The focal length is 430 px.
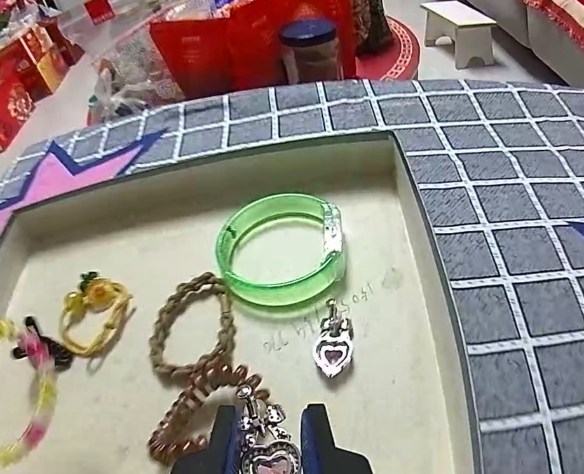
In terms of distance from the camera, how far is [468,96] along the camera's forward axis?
340 millimetres

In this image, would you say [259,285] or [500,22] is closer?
[259,285]

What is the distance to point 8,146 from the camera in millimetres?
1822

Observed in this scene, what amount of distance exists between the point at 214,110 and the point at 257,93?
0.138 ft

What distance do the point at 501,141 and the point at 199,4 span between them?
1.922 feet

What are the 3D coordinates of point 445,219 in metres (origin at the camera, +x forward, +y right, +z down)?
(0.252, 0.093, -0.013)

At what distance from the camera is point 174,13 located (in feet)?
2.104

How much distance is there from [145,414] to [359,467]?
14.4 centimetres

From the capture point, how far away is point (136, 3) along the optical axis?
2.448 ft

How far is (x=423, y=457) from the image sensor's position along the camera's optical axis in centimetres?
16.2

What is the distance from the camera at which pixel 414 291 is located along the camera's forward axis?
0.219 m

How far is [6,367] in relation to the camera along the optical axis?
0.232 metres

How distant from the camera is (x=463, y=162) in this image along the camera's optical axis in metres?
0.285

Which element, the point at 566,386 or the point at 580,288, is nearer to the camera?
the point at 566,386

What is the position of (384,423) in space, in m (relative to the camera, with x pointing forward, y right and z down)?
(0.175, 0.042, 0.081)

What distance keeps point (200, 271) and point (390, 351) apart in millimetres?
120

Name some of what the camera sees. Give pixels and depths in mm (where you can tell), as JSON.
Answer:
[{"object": "green bangle", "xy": [280, 254]}, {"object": "yellow hair tie", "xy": [94, 314]}, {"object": "silver heart pendant", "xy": [274, 464], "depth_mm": 113}]

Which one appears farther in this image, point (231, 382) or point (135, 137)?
point (135, 137)
